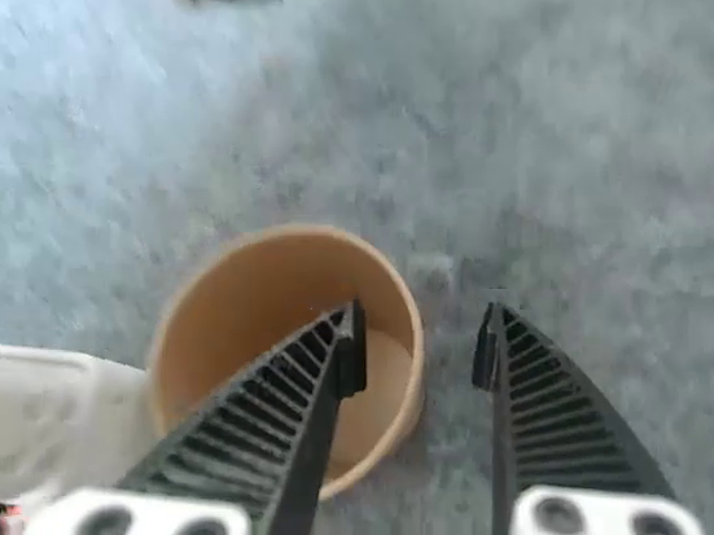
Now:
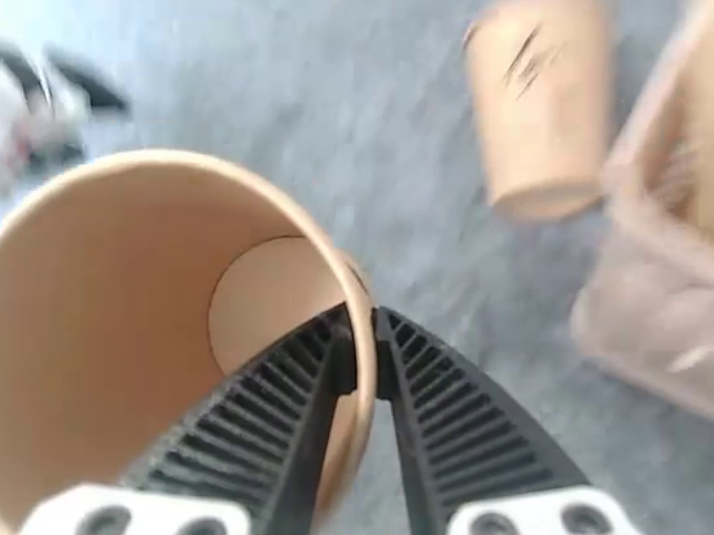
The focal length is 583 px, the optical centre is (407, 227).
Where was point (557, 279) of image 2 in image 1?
out of view
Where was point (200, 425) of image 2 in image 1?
on the gripper
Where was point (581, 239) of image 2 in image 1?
out of view
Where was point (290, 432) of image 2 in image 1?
on the gripper
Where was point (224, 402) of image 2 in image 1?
on the gripper
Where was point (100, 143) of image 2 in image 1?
out of view
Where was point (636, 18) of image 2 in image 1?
out of view
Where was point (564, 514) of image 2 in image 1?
on the gripper
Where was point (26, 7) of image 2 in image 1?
out of view
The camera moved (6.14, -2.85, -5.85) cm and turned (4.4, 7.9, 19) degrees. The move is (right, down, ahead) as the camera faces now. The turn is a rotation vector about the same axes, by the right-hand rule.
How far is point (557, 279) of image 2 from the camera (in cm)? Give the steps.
Same point in image 1: out of view, so can't triangulate
Depth ~ 29.3 cm
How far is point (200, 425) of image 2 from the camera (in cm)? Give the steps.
Same point in image 1: it moves with the camera, so can't triangulate
Depth ~ 9.2 cm
